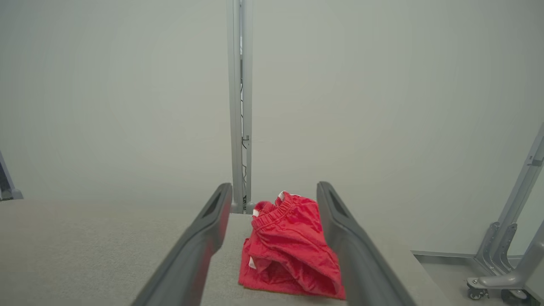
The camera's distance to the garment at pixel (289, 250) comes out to 10.7 inches.
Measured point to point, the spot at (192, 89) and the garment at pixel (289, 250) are 25.1 inches apart.
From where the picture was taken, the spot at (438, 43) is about 23.6 inches away.
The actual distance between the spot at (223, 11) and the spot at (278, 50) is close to 7.8 inches.
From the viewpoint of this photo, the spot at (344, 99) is 26.6 inches away.
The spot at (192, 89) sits 27.5 inches from the camera.
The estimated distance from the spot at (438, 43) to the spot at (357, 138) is 14.0 inches.
